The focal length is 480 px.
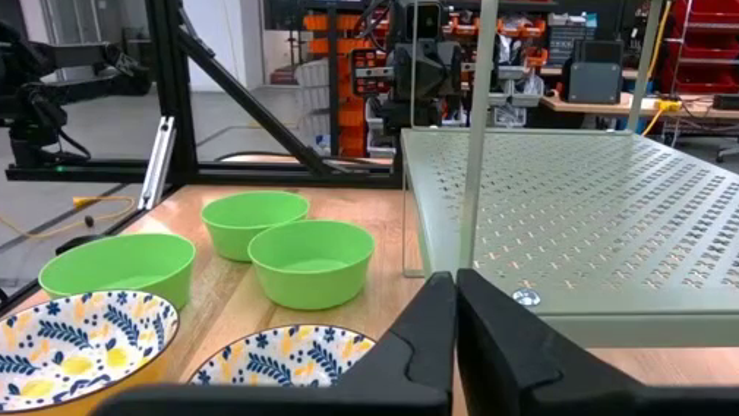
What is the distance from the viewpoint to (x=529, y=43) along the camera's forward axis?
2.18 metres

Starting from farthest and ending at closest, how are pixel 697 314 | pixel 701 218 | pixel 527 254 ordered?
pixel 701 218
pixel 527 254
pixel 697 314

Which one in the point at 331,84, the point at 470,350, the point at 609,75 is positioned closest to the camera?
the point at 470,350

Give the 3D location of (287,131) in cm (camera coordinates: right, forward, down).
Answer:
(-12.7, 75.2, -12.1)

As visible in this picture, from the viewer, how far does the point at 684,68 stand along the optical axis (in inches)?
156.75

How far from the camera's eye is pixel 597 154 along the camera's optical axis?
0.36 metres

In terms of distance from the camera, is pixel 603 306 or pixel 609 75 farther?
pixel 609 75

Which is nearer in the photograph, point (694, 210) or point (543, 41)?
point (694, 210)

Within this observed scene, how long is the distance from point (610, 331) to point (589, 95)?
235.9 centimetres

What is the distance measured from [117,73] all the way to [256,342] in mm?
646

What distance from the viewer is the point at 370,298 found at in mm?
456

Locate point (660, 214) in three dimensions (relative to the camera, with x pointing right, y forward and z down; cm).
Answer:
(15.3, 23.5, 0.4)

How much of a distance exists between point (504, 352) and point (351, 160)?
2.780 feet

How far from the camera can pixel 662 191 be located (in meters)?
0.27

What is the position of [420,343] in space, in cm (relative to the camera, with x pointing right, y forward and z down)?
(0.8, 6.9, 2.0)

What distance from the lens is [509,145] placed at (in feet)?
1.27

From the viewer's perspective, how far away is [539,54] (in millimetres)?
2194

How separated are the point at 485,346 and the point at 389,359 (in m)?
0.02

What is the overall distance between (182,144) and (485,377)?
75.7cm

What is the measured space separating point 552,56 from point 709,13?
9.217 ft

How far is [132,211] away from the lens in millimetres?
673

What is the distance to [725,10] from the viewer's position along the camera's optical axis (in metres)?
3.93

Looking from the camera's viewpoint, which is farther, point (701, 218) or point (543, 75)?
point (543, 75)
